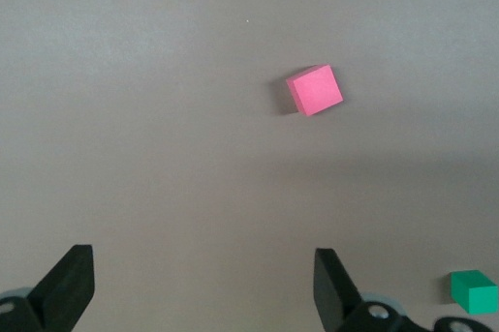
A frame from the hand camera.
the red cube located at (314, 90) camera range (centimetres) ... 56.0
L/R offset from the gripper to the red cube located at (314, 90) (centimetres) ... right by 13.9
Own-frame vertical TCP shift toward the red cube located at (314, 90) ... up
